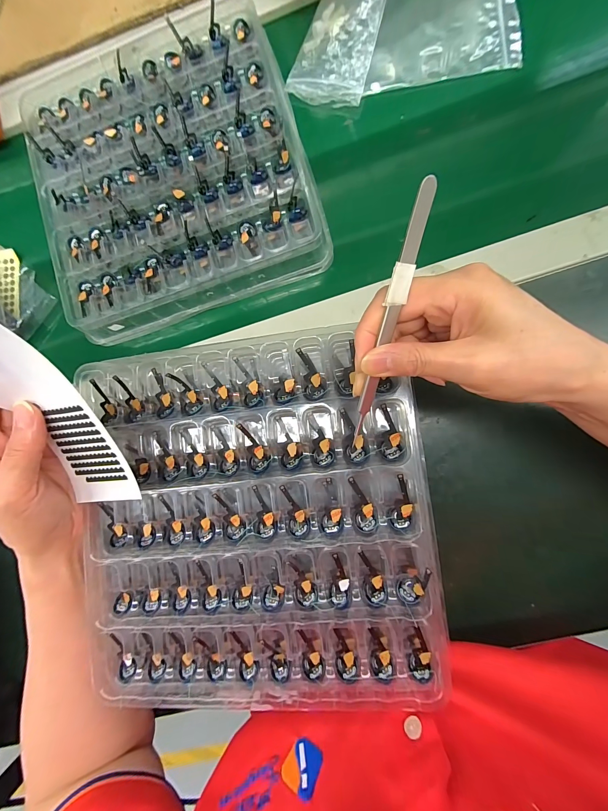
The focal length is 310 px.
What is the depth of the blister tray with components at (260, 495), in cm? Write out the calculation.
Opposite edges: (264, 336), (264, 707)
True size across the view ~ 27.6 cm
Size in the image = 707 - 336 = 371 px
Depth = focal length * true size / size in the image = 310 * 27.6 / 371 = 23.1 cm
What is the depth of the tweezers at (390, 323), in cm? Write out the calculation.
Opposite edges: (435, 177), (353, 442)
True size across the view ~ 15.8 cm
Size in the image = sqrt((435 - 353)**2 + (442 - 177)**2) = 277 px
Depth = focal length * true size / size in the image = 310 * 15.8 / 277 = 17.7 cm
